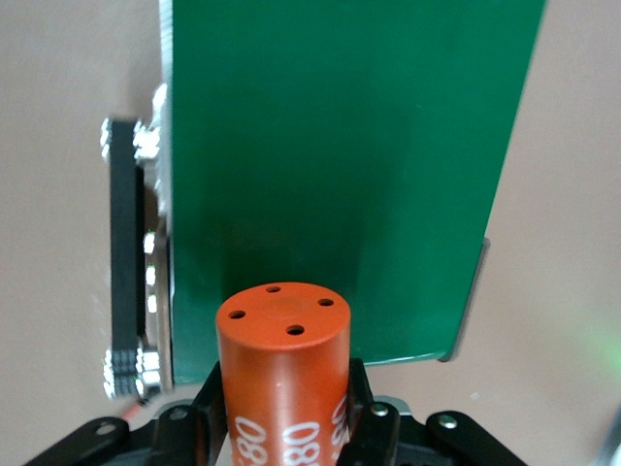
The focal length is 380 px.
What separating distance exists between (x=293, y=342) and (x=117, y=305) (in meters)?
0.096

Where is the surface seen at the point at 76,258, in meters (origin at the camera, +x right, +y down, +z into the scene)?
(-0.132, 0.012, 0.207)

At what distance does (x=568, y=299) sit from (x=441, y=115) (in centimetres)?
26.3

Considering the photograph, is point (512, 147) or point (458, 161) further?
point (512, 147)

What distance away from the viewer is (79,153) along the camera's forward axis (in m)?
0.189

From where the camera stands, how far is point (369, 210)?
16.6 centimetres

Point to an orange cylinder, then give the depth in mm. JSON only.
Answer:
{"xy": [283, 373], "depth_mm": 109}

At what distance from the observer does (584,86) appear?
0.256 metres

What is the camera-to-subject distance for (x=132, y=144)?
15.9 cm

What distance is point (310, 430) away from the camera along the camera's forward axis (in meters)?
0.116

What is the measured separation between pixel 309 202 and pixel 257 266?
1.39 inches

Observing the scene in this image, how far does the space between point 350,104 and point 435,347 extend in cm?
13.8

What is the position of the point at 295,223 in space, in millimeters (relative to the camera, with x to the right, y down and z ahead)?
(-8, -6, 159)

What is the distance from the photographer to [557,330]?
339 millimetres

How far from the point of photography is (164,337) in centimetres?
16.4

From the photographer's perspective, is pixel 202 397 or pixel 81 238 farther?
pixel 81 238

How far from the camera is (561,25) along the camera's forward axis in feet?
0.773

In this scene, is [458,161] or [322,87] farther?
[458,161]
